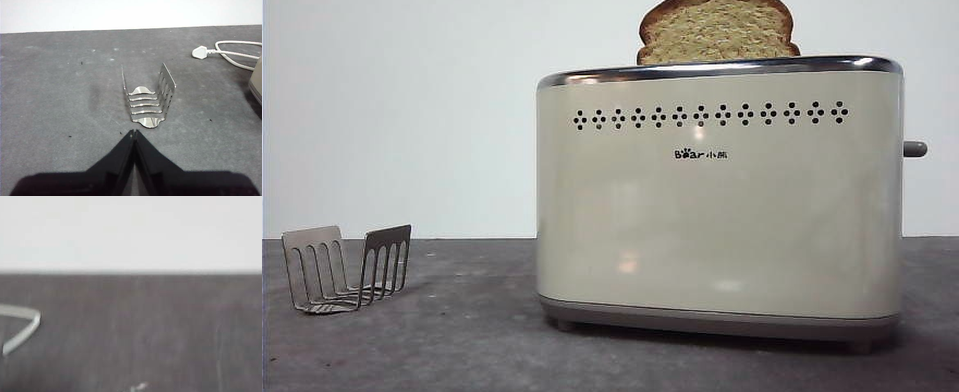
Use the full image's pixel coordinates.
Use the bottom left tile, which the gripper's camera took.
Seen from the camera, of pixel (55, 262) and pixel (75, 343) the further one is pixel (55, 262).
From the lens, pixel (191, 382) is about 16.5 inches away.
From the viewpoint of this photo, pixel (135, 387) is 16.1 inches away.
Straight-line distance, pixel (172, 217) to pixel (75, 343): 13.8 inches.
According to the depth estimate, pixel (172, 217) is 29.3 inches from the camera.
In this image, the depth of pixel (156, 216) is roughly 29.2 inches.
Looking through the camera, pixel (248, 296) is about 25.9 inches away.
